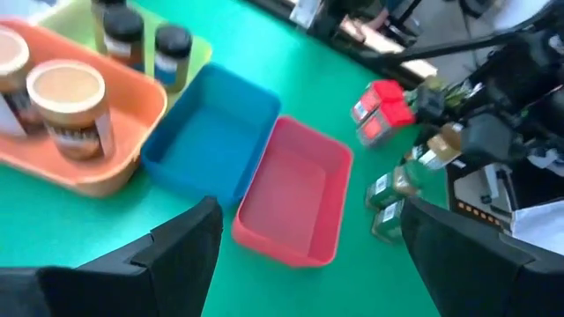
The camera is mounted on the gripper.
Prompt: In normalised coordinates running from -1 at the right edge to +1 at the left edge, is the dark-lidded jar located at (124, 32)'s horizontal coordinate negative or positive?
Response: positive

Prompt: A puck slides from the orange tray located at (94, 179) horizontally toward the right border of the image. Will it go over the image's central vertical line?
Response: yes

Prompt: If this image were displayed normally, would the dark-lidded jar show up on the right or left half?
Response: left

